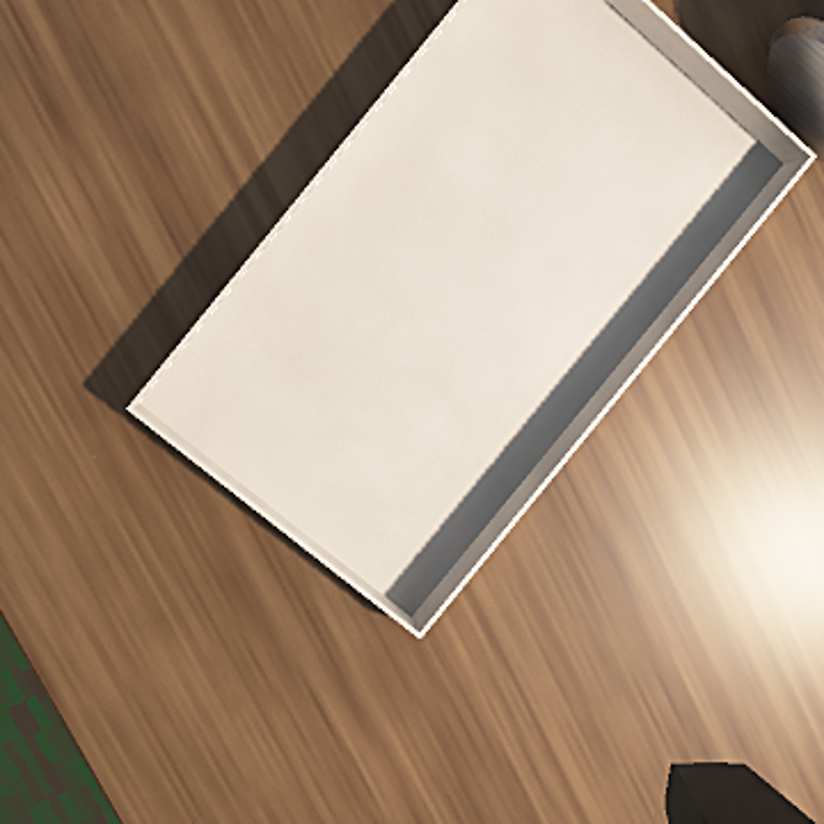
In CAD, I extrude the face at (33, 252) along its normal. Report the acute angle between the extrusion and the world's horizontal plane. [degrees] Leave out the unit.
90
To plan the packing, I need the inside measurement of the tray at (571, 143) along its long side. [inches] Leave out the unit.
9.5
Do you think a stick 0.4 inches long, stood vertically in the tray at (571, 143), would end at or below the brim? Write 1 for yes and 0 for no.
1
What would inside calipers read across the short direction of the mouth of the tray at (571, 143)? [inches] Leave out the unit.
5.6
